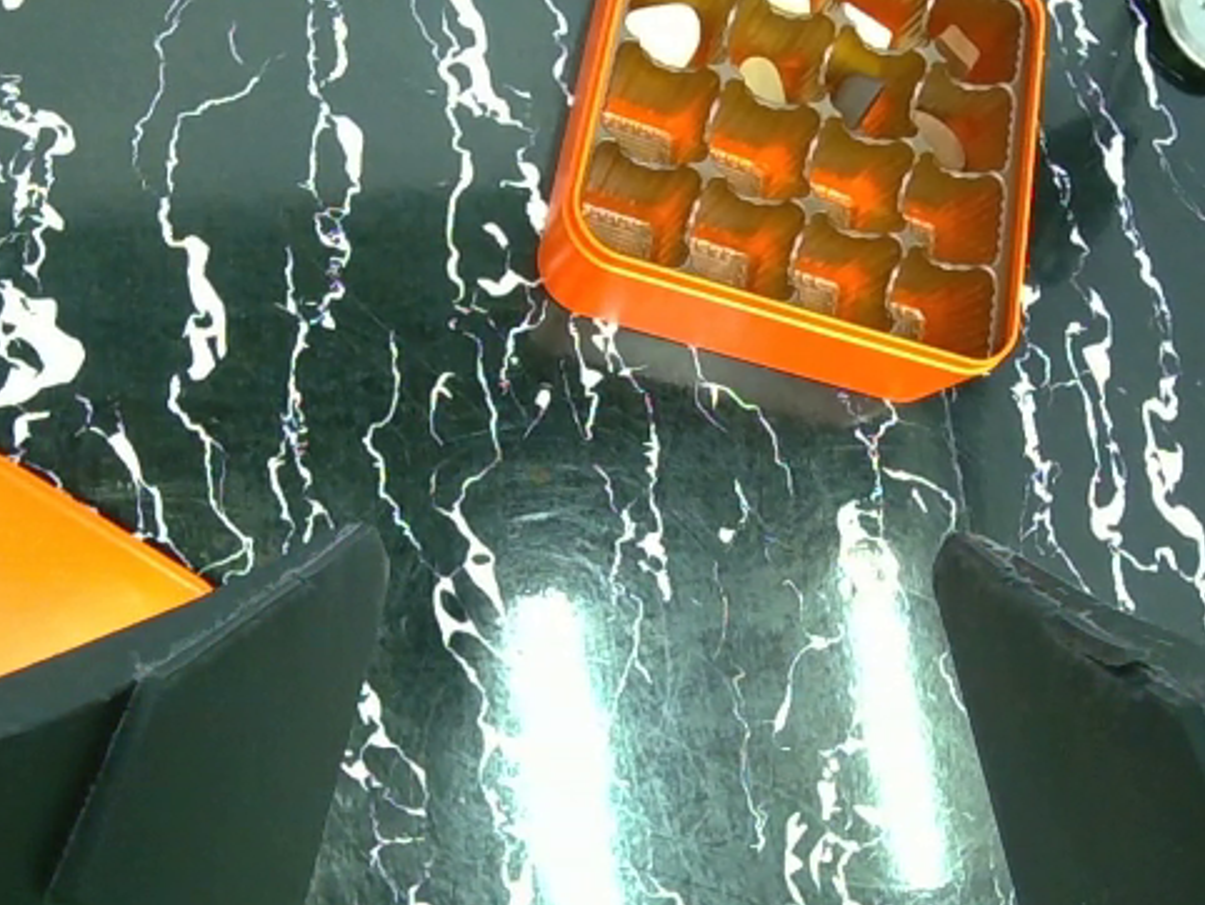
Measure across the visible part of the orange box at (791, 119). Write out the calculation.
Real size ≈ 18.8 cm
Edges: (584, 61), (1031, 187)
Size in the image = sqrt((1031 - 584)^2 + (187 - 61)^2) = 464 px
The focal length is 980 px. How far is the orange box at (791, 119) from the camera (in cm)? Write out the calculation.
Depth = focal length * real size / size in the image = 980 * 18.8 / 464 = 39.7 cm
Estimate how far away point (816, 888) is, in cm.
37.5
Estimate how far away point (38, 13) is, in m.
0.34
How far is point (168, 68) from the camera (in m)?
0.36
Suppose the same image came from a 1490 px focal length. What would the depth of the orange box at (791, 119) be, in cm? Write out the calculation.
Depth = focal length * real size / size in the image = 1490 * 18.8 / 464 = 60.4 cm
